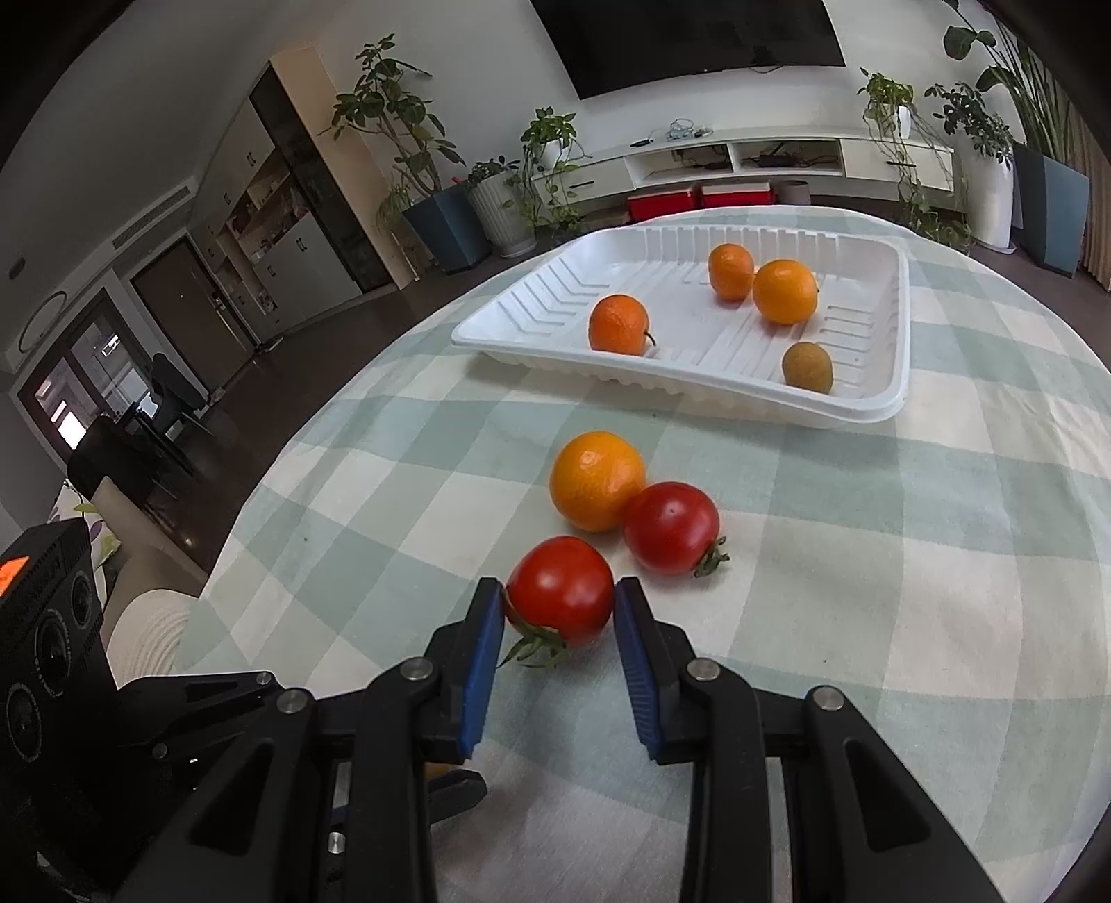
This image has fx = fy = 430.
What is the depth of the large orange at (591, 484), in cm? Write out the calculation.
True size ≈ 3.7 cm
Edge pixels: (568, 521), (622, 438)
Size in pixels = √((622 - 568)² + (521 - 438)²) = 99 px
Distance = focal length × true size / size in pixels = 430 × 3.7 / 99 = 16.1 cm
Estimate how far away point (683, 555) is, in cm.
13.0
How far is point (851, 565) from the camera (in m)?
0.12
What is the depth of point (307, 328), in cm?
358.2
